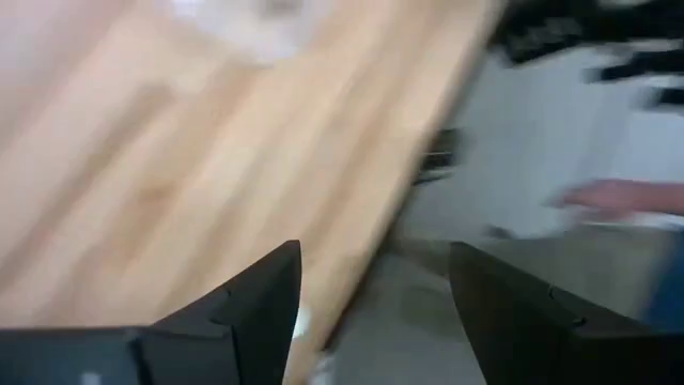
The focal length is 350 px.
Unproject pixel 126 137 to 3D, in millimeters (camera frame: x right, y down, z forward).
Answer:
(-207, -55, 325)

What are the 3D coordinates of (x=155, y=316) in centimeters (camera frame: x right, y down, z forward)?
(-18.9, 12.0, 34.2)

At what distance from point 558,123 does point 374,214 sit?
5.749 feet

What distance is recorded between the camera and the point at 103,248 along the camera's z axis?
31.9cm

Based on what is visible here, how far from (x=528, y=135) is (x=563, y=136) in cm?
26.1

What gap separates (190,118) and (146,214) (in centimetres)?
10.5

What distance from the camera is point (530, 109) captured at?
1.705 meters

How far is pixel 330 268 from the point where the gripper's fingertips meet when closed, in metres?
0.332

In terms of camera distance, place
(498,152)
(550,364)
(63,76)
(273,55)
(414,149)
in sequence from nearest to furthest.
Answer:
(550,364)
(63,76)
(273,55)
(414,149)
(498,152)

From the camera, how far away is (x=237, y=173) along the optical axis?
0.375m

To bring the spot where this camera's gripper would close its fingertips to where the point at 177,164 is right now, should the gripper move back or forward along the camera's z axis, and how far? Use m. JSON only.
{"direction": "forward", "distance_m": 0.237}

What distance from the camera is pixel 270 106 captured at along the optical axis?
39.0cm

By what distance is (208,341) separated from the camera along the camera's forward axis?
0.049m

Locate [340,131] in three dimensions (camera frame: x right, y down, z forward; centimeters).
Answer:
(-0.6, -8.1, 43.3)

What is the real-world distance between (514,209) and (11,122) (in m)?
1.753

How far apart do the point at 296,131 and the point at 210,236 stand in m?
0.152

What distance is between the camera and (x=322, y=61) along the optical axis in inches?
16.44

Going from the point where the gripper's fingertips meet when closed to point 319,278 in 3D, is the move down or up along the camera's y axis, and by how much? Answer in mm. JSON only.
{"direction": "down", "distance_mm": 83}

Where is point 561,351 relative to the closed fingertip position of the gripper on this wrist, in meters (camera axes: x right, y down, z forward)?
(0.027, 0.008, -0.051)

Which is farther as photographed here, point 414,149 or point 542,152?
point 542,152

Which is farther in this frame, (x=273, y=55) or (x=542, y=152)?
(x=542, y=152)

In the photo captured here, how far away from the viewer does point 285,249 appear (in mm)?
97

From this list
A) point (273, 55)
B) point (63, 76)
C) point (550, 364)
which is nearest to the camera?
point (550, 364)

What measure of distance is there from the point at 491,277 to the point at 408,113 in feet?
1.403

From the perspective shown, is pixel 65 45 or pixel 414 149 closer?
pixel 65 45

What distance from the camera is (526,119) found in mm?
1692

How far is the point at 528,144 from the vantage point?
67.01 inches
